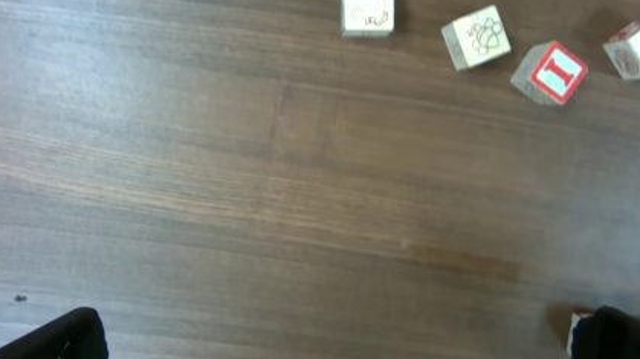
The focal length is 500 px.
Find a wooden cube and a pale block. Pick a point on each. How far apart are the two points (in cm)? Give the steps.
Wooden cube: at (550, 74), depth ≈ 31.5 cm
Pale block: at (475, 35), depth ≈ 30.9 cm
Difference in the image plane ≈ 5.4 cm
Depth difference = 31.5 - 30.9 = 0.6 cm
Total distance = sqrt(difference in the image plane^2 + depth difference^2) = sqrt(5.4^2 + 0.6^2) = 5.4 cm
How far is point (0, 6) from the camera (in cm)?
31.5
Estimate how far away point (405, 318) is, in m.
0.352
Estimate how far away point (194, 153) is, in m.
0.332
